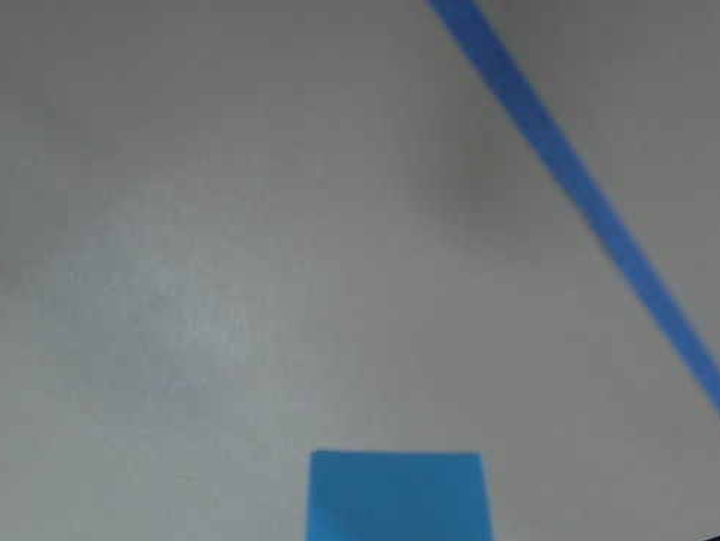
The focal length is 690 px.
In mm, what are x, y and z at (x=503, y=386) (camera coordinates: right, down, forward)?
(57, 46, 279)

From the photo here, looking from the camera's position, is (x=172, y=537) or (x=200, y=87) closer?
(x=200, y=87)

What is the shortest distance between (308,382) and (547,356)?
3.71 inches

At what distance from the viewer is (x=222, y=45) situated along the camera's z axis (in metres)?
0.186

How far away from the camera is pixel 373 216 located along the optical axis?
0.736ft

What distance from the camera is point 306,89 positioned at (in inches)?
7.68

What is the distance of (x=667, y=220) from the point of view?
0.739 ft

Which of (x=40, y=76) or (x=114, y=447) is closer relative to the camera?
(x=40, y=76)

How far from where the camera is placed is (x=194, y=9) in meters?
0.180

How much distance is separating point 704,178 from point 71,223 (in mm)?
203

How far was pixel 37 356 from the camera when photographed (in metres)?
0.268

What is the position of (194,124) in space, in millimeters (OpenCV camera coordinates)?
(-49, -43, 202)

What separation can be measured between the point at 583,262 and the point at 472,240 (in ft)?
0.130

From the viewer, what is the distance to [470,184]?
0.216m

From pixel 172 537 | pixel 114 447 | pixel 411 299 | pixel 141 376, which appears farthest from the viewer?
pixel 172 537

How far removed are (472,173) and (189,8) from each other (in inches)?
3.76

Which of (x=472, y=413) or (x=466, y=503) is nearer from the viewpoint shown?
(x=466, y=503)

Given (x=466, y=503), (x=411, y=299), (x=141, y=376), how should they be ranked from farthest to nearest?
(x=141, y=376) → (x=411, y=299) → (x=466, y=503)

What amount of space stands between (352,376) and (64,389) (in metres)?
0.118

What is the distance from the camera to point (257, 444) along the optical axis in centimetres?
30.4

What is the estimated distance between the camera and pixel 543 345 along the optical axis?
263mm

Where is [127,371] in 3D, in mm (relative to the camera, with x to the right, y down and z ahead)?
(-93, 40, 274)
